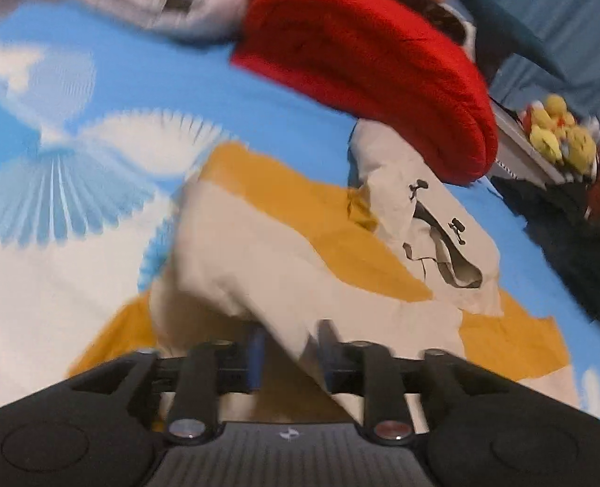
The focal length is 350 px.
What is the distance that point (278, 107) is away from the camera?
521 mm

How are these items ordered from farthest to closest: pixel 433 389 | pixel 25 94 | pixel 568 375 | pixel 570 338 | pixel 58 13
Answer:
pixel 570 338 → pixel 58 13 → pixel 568 375 → pixel 25 94 → pixel 433 389

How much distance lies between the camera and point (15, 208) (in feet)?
0.719

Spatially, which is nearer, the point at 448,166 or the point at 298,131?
the point at 298,131

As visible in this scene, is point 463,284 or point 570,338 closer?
point 463,284

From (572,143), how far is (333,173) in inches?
45.55

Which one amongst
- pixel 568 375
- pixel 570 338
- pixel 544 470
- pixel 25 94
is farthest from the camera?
pixel 570 338

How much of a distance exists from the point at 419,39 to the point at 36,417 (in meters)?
0.618

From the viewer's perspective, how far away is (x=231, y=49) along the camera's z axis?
597 mm

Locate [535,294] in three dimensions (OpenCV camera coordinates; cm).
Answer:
(46.2, 10.1, 56.0)

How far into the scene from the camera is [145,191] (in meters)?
0.300

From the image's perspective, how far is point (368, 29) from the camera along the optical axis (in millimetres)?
478

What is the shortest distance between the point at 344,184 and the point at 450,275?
18.7cm

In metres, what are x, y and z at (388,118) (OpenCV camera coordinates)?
(0.165, -0.231, 0.595)

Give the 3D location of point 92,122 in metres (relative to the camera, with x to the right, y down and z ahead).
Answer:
(-0.231, -0.136, 0.320)

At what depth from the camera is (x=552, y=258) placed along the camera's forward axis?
2.342ft

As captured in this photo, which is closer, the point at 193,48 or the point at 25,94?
the point at 25,94

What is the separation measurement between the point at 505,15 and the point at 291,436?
85.6 cm

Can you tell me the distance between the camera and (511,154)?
3.300ft

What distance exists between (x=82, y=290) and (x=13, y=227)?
88 mm

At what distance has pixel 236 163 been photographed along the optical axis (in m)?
0.327

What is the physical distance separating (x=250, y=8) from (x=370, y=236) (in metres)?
0.458

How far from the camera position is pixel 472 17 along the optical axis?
0.589m
